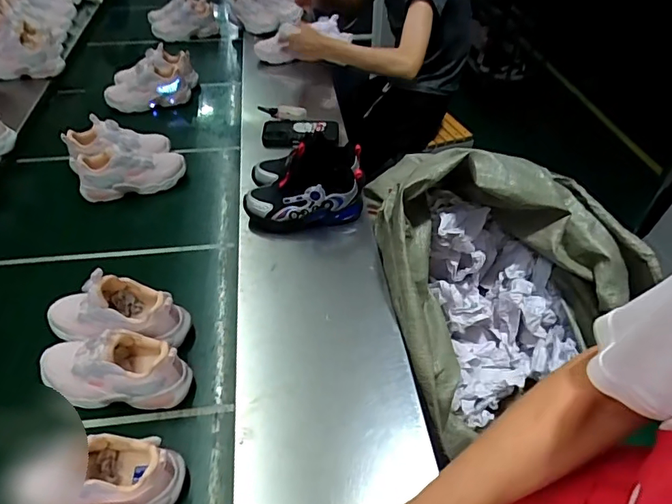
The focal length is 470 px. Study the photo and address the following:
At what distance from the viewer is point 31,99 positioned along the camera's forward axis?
1.212 m

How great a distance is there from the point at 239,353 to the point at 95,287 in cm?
21.4

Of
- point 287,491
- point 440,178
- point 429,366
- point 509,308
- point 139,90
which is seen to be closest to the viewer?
point 287,491

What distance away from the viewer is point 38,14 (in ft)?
4.266

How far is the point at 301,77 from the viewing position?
3.964 ft

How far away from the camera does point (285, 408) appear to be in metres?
0.614

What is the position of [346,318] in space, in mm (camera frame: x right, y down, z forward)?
(16, 100, 708)

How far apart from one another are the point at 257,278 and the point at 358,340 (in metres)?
0.194

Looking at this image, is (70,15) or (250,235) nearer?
(250,235)

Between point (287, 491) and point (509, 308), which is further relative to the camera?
point (509, 308)

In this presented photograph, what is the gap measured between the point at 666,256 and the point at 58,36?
73.16 inches

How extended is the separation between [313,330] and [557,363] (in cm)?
41.3

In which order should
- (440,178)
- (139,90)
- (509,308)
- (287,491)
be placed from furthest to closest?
(139,90)
(509,308)
(440,178)
(287,491)

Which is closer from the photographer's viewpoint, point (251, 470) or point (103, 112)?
point (251, 470)

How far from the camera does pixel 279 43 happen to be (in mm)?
1200

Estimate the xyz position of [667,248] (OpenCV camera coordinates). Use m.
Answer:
(1.000, -0.009, 1.424)

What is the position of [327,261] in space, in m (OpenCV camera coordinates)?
(-0.015, 0.016, 0.826)

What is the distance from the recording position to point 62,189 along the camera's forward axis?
40.26 inches

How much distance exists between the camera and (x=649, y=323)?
0.308 meters

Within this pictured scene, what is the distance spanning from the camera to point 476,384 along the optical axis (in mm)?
760

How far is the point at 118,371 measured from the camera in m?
0.589

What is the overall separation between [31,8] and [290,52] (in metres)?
0.751

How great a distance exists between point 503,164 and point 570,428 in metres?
0.499
